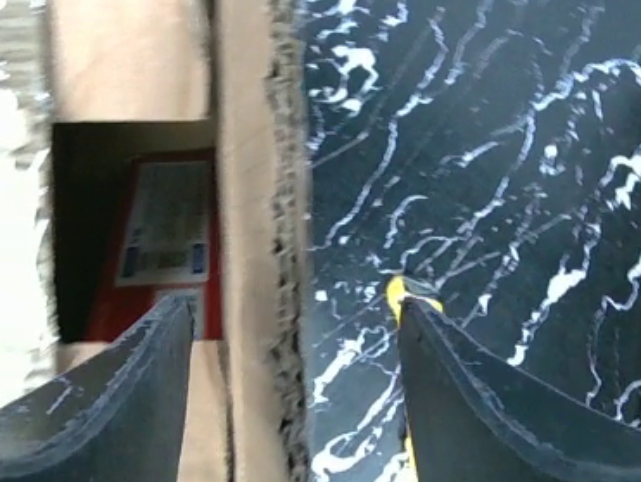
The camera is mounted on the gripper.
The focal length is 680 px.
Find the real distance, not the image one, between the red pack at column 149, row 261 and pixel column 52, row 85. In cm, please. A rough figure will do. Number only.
11
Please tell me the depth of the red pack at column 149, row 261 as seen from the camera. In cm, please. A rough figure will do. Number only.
28
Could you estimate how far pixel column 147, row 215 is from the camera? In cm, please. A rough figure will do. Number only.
31
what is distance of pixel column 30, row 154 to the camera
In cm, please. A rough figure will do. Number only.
18
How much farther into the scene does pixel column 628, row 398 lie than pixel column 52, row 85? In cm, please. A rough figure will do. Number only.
26
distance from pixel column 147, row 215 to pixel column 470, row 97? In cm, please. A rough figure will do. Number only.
22
